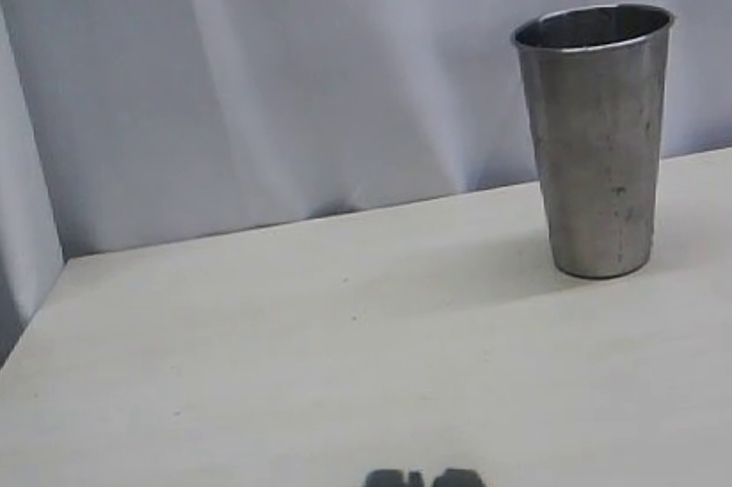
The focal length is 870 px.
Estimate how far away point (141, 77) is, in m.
0.62
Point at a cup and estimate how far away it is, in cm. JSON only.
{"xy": [594, 61], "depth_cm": 45.8}
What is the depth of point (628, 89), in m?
0.47
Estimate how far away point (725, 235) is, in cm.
55.3
